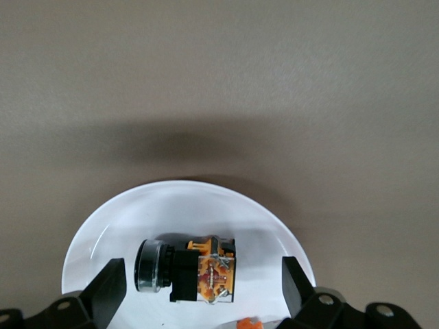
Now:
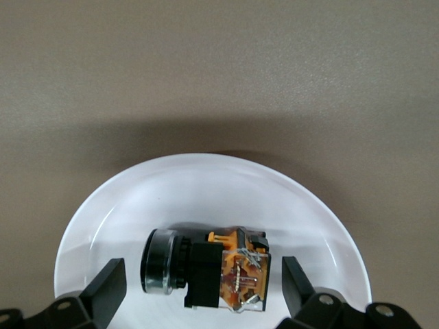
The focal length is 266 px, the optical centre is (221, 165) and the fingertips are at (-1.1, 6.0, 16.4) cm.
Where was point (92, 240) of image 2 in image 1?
[92, 250]
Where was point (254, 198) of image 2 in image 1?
[224, 212]
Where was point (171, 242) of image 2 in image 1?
[158, 250]
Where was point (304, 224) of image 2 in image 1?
[264, 232]
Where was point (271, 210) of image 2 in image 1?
[239, 221]
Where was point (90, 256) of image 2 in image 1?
[91, 263]
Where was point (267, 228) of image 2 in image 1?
[236, 236]
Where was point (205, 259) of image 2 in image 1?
[185, 263]
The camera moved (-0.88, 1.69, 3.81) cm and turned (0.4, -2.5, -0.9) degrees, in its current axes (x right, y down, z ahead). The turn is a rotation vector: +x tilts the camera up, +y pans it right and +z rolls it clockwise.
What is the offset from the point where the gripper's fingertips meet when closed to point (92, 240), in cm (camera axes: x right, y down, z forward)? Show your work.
Match in image 1: (92, 250)
Lens distortion: small
Corrected for the turn = (92, 250) rotated by (-0.4, 2.5, 0.9) degrees = (104, 248)
Disparity in x = 104 − 92 = 12 px
Pixels from centre = 104 − 221 = -117 px
Depth = (focal length × move right − pixels from centre × move ahead) / disparity = (266 × (-0.88) − (-117) × 3.81) / 12 = (-234.08 − (-445.77)) / 12 = 211.69 / 12 = 17.6 cm
Right of the camera = (x − centre x) × depth / focal length = (92 − 221) × 17.6 / 266 = -8.5 cm
Down from the camera = (y − centre y) × depth / focal length = (240 − 165) × 17.6 / 266 = 5.0 cm
From the fingertips = (right, down, depth) − fingertips = (-8.5, 5.0, 17.6) − (-1.1, 6.0, 16.4) = (-7.4, -1.0, 1.2) cm
Would the fingertips close on that exact spot? no
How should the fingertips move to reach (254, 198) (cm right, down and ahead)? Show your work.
Match in image 1: (224, 212)
Lens distortion: small
Corrected for the turn = (224, 212) rotated by (-0.4, 2.5, 0.9) degrees = (235, 214)
Disparity in x = 235 − 254 = -19 px
Pixels from centre = 235 − 221 = 14 px
Depth = (focal length × move right − pixels from centre × move ahead) / disparity = (266 × (-0.88) − 14 × 3.81) / (-19) = (-234.08 − 53.34) / (-19) = -287.42 / (-19) = 15.1 cm
Right of the camera = (x − centre x) × depth / focal length = (254 − 221) × 15.1 / 266 = 1.9 cm
Down from the camera = (y − centre y) × depth / focal length = (198 − 165) × 15.1 / 266 = 1.9 cm
From the fingertips = (right, down, depth) − fingertips = (1.9, 1.9, 15.1) − (-1.1, 6.0, 16.4) = (3.0, -4.1, -1.3) cm
Would the fingertips close on that exact spot? no
